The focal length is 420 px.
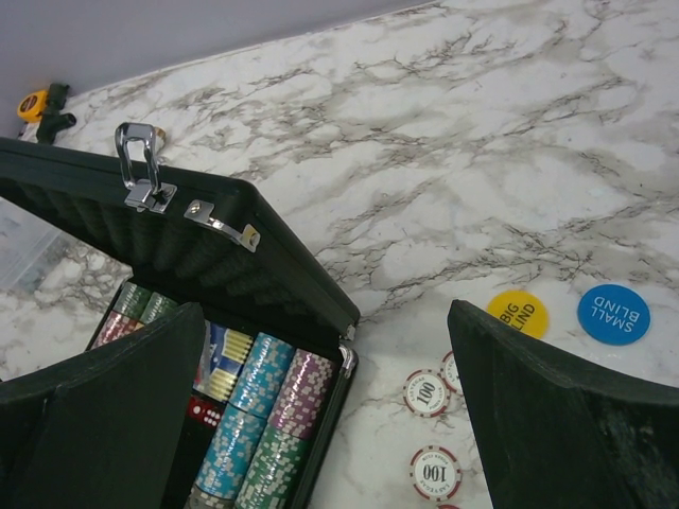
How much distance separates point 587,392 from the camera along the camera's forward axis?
2.62 inches

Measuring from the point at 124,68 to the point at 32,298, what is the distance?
16.11 inches

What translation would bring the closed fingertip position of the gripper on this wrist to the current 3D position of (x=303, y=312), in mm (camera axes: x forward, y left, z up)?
(214, 27, -29)

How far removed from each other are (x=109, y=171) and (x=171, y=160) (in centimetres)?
39.5

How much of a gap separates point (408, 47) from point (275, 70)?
0.639ft

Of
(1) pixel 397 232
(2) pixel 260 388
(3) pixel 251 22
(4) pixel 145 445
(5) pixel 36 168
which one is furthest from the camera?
(3) pixel 251 22

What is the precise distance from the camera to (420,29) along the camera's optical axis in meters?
0.539

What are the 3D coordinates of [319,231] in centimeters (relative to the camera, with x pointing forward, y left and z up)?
(46.3, 2.5, 2.8)

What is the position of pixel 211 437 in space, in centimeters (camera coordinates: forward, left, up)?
(37.7, 11.9, -16.5)

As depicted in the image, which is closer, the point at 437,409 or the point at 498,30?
the point at 437,409

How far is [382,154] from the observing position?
47.7 cm

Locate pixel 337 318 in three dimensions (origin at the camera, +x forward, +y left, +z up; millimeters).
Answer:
(318, 3, -47)

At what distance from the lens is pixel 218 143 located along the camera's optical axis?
575mm

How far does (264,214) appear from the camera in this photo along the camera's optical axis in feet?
0.683

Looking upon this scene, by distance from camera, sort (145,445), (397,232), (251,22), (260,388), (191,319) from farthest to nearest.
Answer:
(251,22) → (397,232) → (260,388) → (191,319) → (145,445)

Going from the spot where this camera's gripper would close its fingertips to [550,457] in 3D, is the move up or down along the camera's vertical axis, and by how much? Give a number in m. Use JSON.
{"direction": "down", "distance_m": 0.018}

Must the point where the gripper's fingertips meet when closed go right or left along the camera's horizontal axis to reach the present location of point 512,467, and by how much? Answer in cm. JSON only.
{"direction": "right", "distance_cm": 4.5}

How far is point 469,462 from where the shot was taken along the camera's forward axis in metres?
0.328

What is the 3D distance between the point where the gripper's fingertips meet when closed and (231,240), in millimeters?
72

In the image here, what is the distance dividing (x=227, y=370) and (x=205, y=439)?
6.3 centimetres

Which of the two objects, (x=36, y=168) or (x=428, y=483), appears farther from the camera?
(x=428, y=483)

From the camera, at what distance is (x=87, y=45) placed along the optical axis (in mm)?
670

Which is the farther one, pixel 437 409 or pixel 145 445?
pixel 437 409

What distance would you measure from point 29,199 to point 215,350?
213 millimetres

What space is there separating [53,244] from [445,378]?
0.537 m

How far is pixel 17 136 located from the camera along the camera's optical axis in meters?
0.811

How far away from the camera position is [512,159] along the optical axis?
1.384 ft
